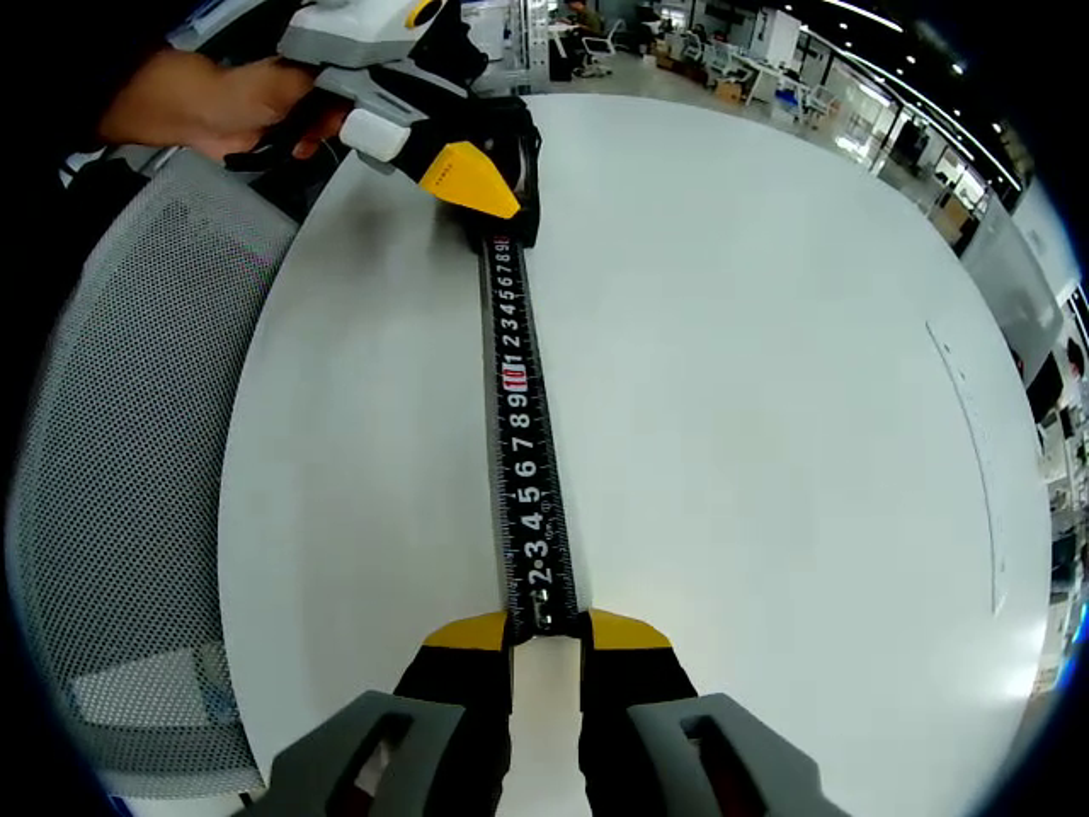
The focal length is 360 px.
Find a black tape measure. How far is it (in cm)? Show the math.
Pixel: (528, 501)
Edge pixels: (491, 441), (550, 433)
Size in pixels = √((550 − 491)² + (441 − 433)²) = 60 px
Real size ≈ 2.2 cm
Depth = focal length × real size / size in pixels = 360 × 2.2 / 60 = 13.2 cm
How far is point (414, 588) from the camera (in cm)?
12.7
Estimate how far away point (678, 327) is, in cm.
16.8
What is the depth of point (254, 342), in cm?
17.3
